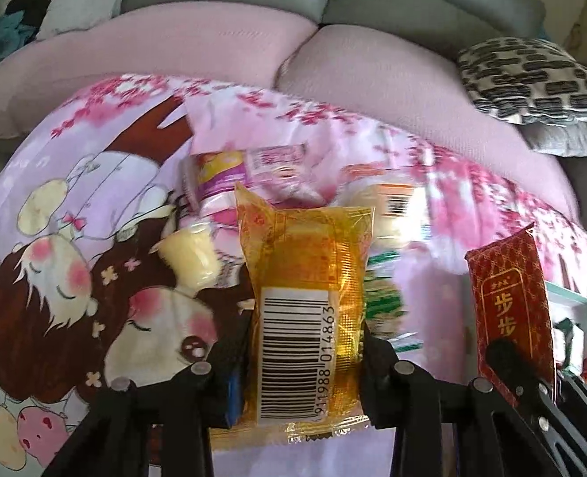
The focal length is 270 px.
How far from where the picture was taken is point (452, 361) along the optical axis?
6.87 inches

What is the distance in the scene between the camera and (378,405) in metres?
0.067

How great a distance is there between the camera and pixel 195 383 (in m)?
0.067

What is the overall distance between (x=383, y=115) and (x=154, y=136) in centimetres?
29.3

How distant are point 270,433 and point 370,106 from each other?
0.391m

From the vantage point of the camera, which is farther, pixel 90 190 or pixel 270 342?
pixel 90 190

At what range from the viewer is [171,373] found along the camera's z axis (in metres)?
0.146

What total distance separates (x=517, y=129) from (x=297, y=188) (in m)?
0.551

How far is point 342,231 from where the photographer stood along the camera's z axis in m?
0.096

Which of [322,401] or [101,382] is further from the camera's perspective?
[101,382]

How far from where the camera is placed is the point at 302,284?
8.3 centimetres

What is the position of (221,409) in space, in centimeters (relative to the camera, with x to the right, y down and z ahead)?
(-2.0, 4.7, 6.2)

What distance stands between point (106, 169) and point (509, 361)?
33.2 centimetres

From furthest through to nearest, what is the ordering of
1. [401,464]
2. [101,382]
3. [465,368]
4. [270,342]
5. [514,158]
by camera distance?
[514,158]
[465,368]
[101,382]
[270,342]
[401,464]

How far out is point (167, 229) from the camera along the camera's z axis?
19.0cm

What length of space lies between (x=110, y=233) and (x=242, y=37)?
0.490 metres

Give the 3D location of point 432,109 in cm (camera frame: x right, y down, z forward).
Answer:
(22.3, -21.1, 36.4)

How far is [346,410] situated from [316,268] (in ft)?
0.181

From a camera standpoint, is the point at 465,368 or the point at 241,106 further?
the point at 241,106

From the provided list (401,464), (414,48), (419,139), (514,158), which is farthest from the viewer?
(414,48)

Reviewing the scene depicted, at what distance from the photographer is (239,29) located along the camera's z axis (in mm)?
463

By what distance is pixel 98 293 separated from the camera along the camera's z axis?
158 mm

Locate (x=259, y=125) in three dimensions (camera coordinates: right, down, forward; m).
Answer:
(-0.036, -0.120, 0.268)
